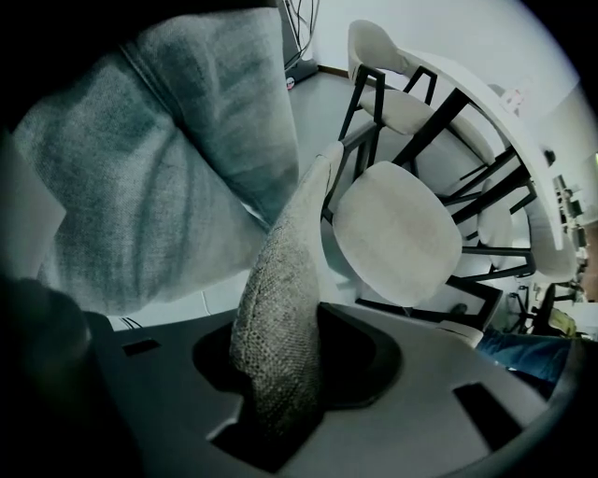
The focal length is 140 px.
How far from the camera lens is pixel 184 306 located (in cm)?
79.4

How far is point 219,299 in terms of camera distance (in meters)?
0.80

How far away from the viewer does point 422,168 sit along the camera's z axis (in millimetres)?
808

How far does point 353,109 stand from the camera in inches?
20.77

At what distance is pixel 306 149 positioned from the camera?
0.89 meters

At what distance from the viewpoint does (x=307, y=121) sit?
951mm

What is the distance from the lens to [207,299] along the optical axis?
2.609 ft
